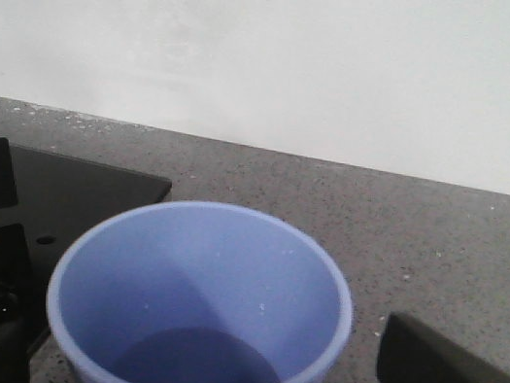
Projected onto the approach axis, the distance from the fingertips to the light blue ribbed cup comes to 57 mm.
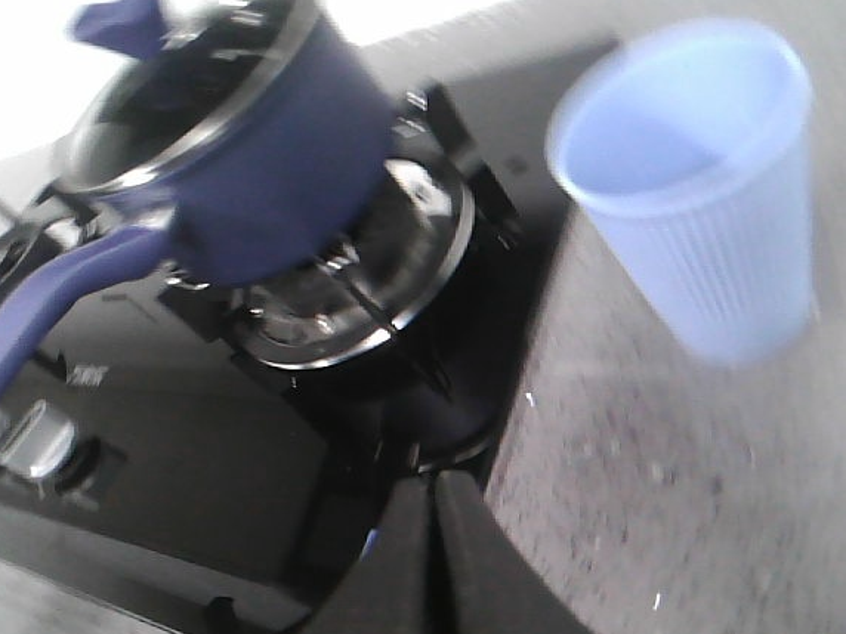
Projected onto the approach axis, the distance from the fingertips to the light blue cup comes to 191 mm.
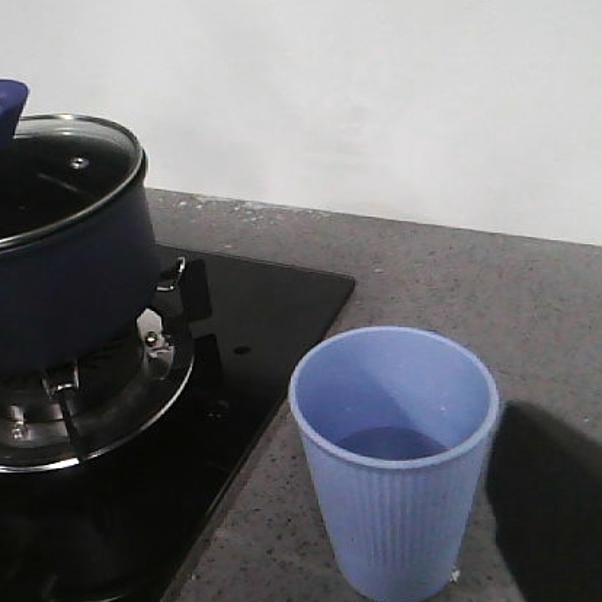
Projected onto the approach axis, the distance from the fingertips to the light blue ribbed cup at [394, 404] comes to 187 mm.
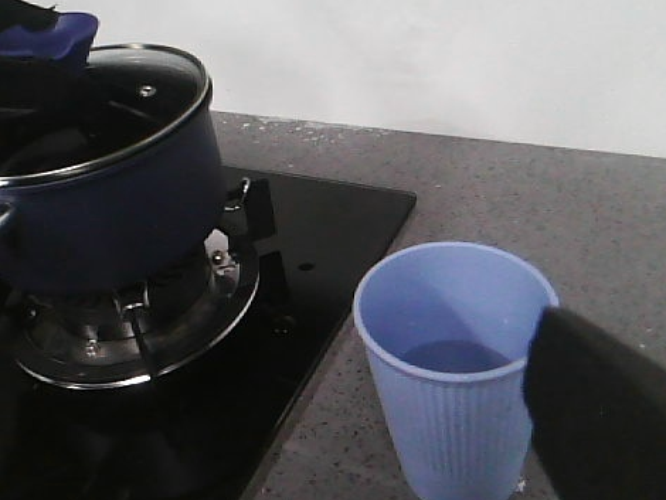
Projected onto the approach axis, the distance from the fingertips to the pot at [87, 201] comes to 233 mm.
